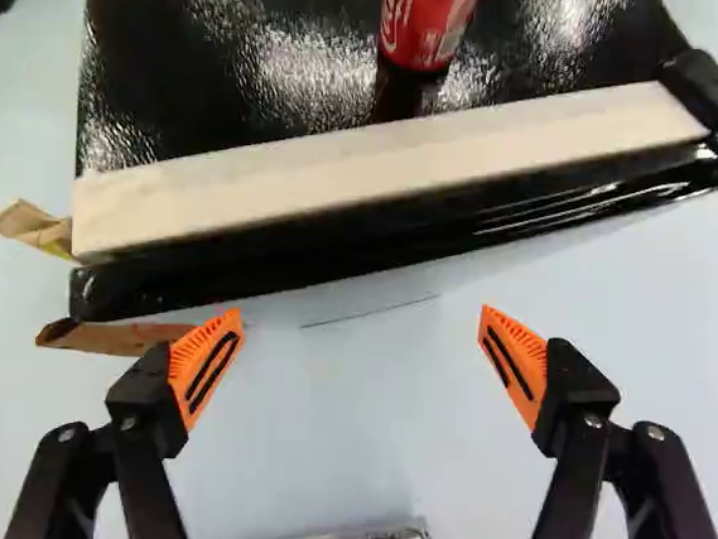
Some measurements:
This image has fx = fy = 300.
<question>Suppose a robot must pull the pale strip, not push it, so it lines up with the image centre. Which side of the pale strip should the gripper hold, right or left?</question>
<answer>right</answer>
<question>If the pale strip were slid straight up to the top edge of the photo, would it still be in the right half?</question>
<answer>no</answer>
